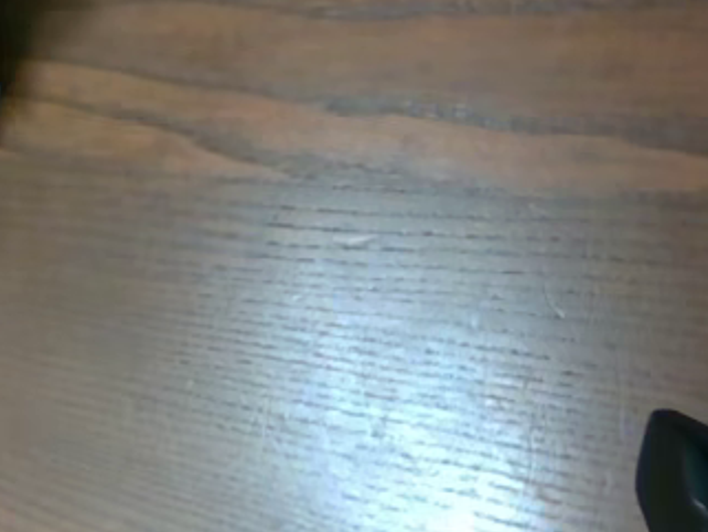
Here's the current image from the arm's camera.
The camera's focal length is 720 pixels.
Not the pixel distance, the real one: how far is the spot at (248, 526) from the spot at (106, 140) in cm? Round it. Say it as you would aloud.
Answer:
fifteen centimetres
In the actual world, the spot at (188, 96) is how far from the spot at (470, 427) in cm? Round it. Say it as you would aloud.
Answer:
thirteen centimetres
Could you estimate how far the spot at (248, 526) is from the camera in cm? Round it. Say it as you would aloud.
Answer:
twenty-seven centimetres
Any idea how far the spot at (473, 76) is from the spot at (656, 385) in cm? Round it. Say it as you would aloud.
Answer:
ten centimetres
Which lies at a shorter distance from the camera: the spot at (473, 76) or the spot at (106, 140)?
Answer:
the spot at (473, 76)
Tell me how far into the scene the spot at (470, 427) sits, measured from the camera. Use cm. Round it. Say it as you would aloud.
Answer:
twenty-three centimetres
